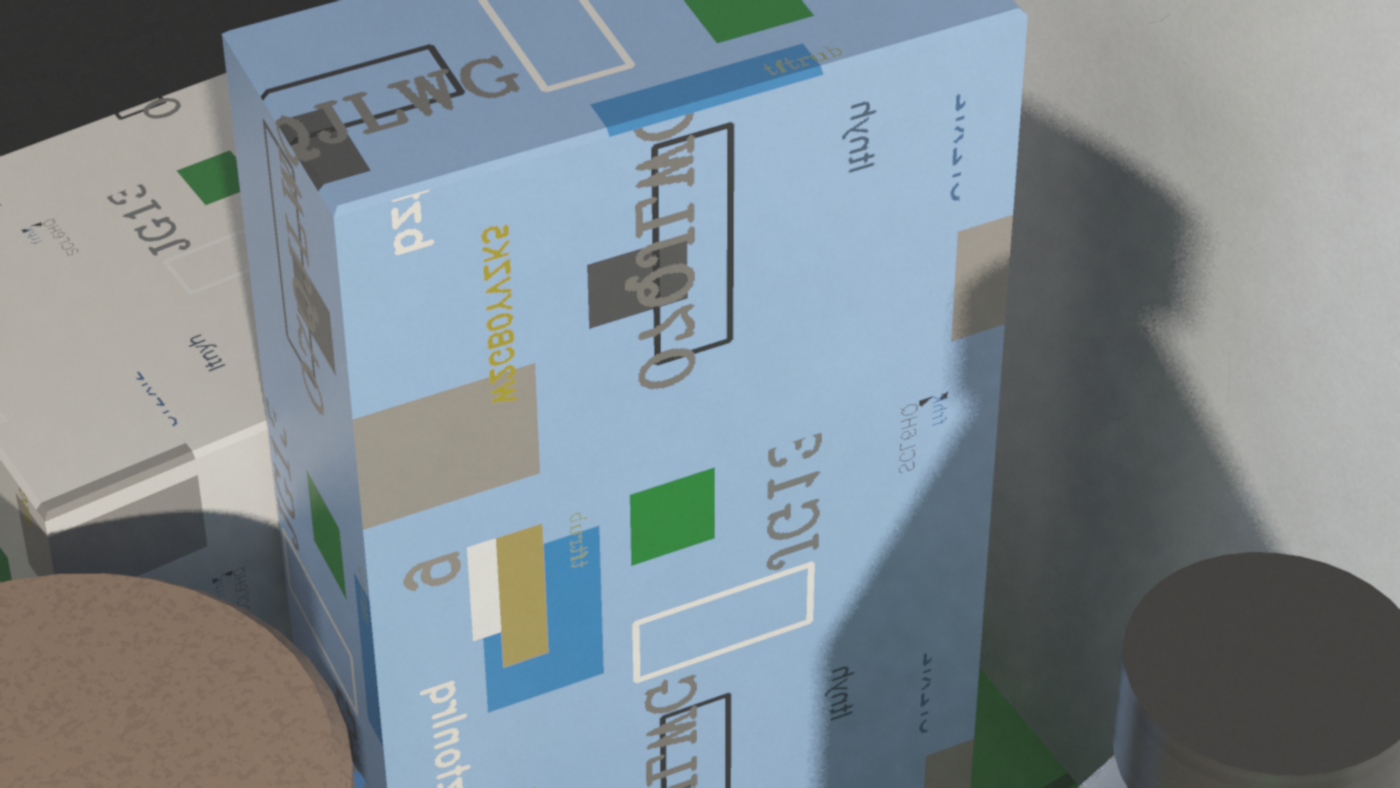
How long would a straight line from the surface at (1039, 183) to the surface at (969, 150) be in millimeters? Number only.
77
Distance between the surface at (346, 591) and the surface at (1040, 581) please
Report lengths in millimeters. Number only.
143
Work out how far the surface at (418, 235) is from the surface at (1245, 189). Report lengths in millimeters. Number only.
117
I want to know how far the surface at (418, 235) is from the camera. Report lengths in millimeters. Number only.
405
